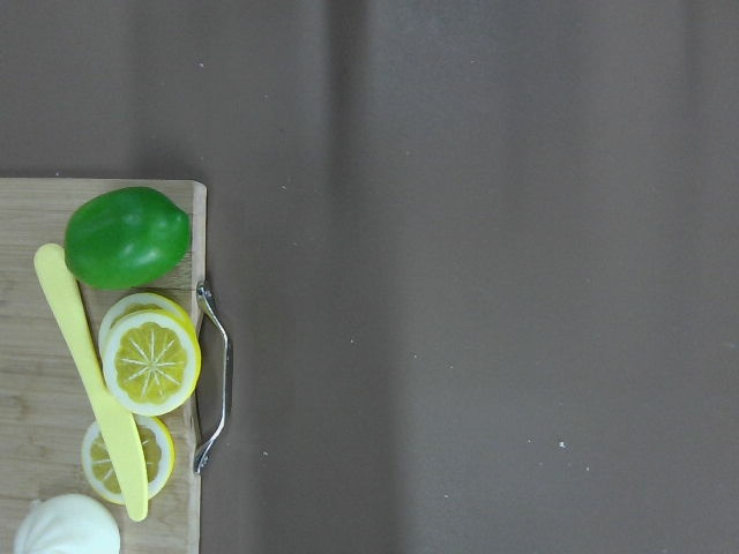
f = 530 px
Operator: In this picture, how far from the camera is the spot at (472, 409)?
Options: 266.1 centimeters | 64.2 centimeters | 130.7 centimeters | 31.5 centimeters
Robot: 31.5 centimeters
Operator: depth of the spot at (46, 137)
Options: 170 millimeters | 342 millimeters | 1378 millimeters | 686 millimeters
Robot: 342 millimeters
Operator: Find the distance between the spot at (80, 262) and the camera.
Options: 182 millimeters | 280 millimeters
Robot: 280 millimeters
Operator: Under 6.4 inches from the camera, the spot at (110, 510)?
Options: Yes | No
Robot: No
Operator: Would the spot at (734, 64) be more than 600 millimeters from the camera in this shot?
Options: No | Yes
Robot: No
